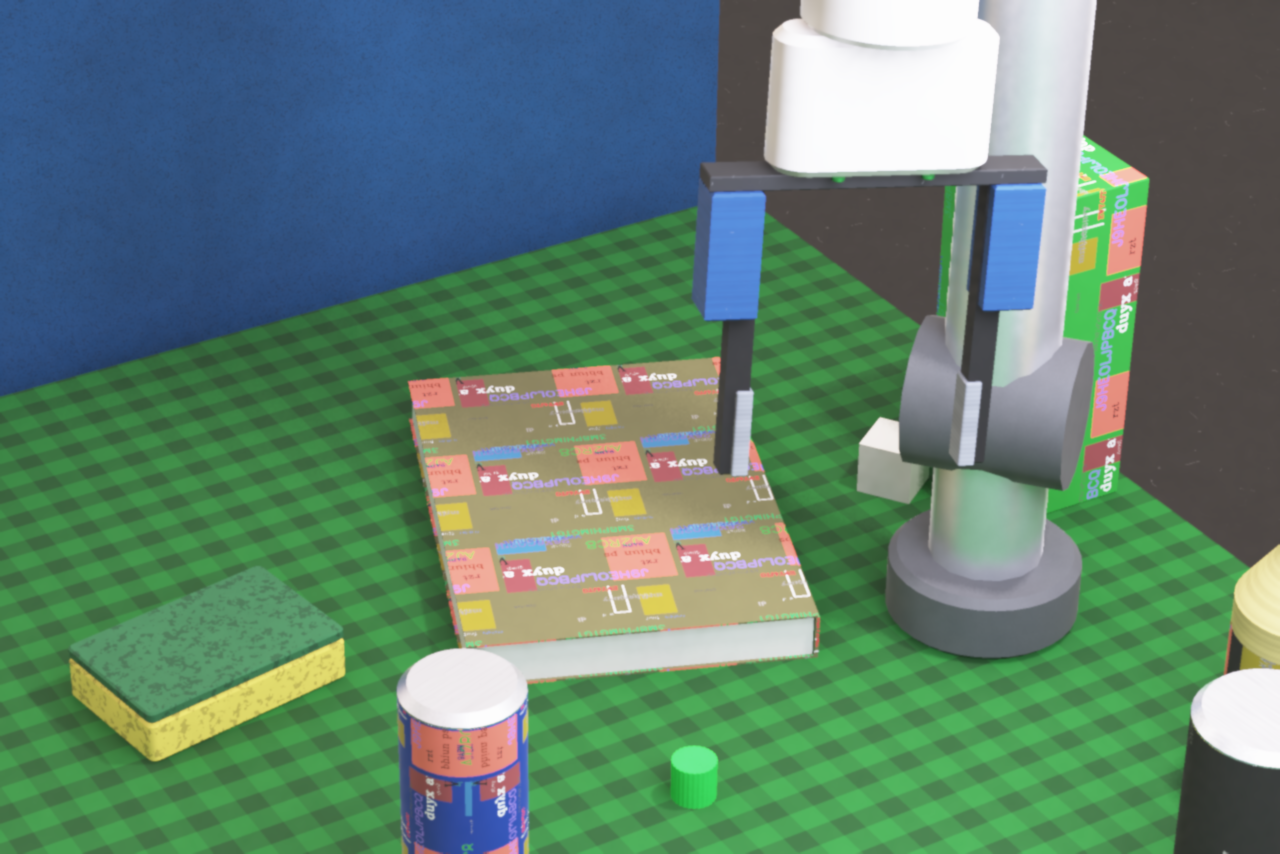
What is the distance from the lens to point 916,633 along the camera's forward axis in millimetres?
1587

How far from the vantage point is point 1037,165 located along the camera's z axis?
3.980ft

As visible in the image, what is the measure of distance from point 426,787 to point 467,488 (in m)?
0.35

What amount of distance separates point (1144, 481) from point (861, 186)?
5.811 feet

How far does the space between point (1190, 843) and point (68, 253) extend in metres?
0.76

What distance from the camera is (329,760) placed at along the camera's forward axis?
4.945ft

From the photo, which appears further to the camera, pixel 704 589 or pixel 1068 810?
pixel 704 589

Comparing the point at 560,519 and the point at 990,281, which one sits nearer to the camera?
the point at 990,281

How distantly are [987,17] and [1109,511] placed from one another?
1.139 feet

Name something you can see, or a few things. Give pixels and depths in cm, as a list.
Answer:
- block (887,465): 169.3 cm
- sponge (206,662): 152.3 cm

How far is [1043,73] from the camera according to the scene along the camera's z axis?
1.45 metres

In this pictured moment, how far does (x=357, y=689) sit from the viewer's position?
155.4cm

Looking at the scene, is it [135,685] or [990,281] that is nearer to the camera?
[990,281]

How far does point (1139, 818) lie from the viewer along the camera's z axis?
1478 millimetres

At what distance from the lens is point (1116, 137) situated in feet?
11.53

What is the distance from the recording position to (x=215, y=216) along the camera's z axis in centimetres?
185.9

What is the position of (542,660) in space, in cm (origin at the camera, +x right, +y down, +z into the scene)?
(-4.6, 11.1, 155.7)

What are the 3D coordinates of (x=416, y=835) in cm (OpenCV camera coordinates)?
(-9.2, 16.8, 135.1)
